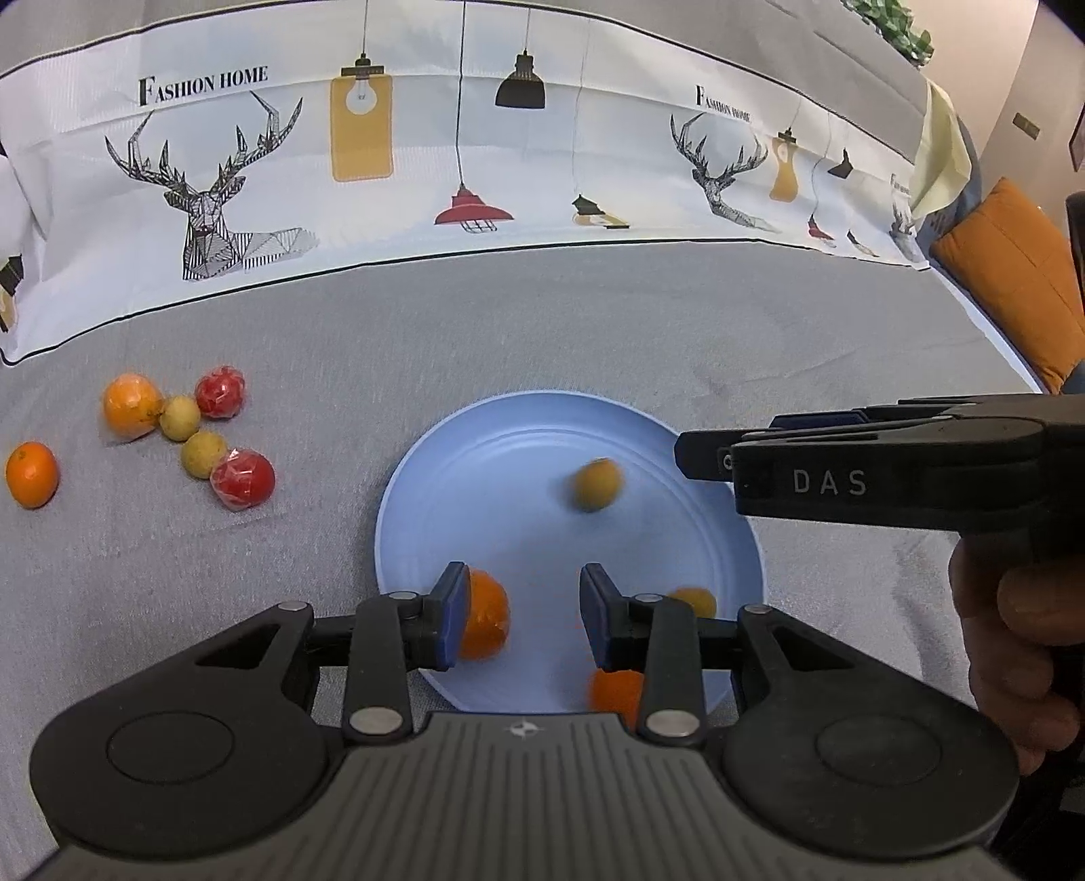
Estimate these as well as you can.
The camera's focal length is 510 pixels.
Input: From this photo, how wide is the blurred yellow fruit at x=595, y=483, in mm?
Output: approx. 33 millimetres
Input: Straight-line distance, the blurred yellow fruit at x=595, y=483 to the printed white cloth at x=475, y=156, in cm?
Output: approx. 38.6 centimetres
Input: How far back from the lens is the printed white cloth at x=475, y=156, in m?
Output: approx. 0.457 metres
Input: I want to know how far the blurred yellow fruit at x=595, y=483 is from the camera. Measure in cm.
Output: approx. 26.8 centimetres
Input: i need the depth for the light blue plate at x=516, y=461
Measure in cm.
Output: approx. 28.4 centimetres
